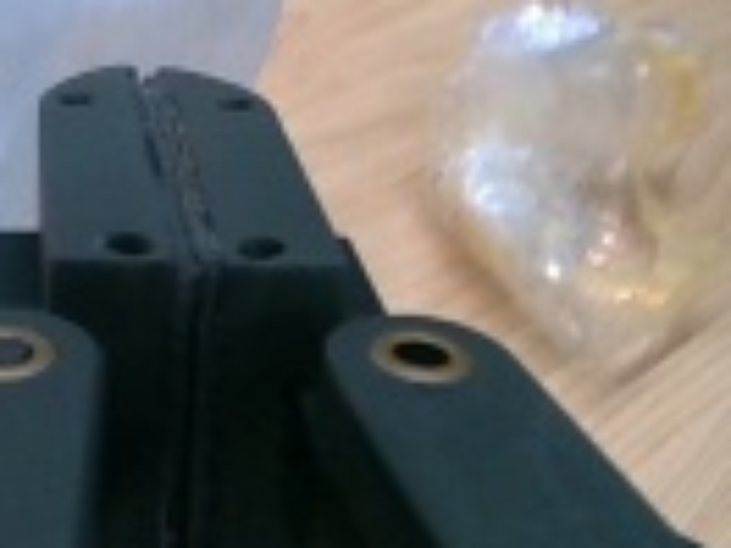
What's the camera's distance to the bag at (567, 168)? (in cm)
45.3 cm

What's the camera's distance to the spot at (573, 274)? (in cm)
43.3 cm

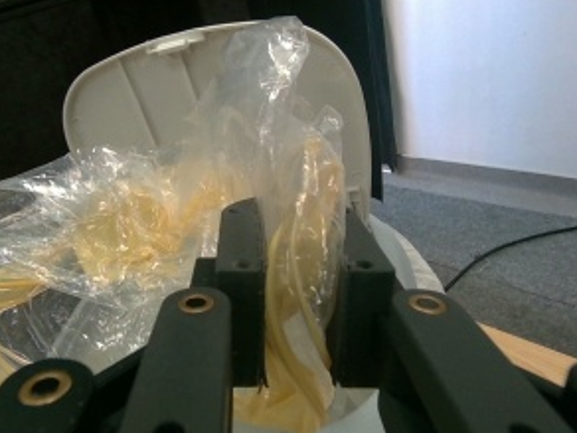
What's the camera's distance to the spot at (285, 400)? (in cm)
8.8 cm

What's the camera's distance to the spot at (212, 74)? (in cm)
21.6 cm

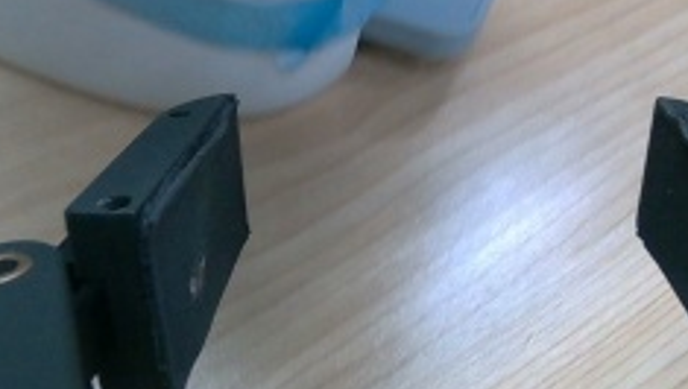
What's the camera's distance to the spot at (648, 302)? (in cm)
17.6 cm

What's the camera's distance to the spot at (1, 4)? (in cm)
17.3 cm

